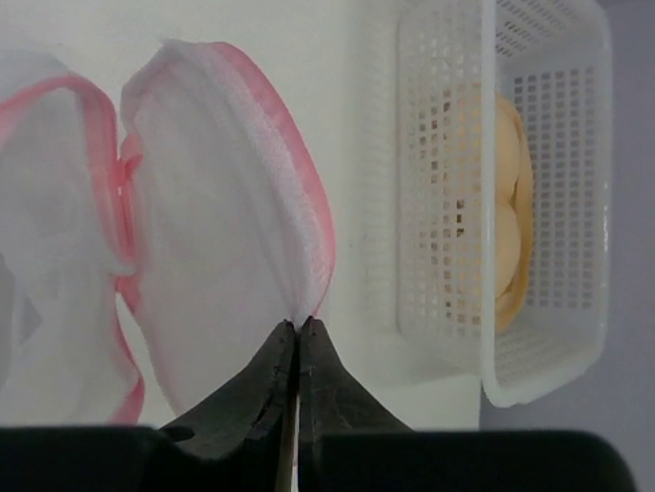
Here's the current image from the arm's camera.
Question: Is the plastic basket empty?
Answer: No, something beige is in it

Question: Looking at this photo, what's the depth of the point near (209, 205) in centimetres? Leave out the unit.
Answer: 17.9

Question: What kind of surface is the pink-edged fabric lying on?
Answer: It is lying on a plain white surface.

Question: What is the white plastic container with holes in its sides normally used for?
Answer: Holding or storing small items

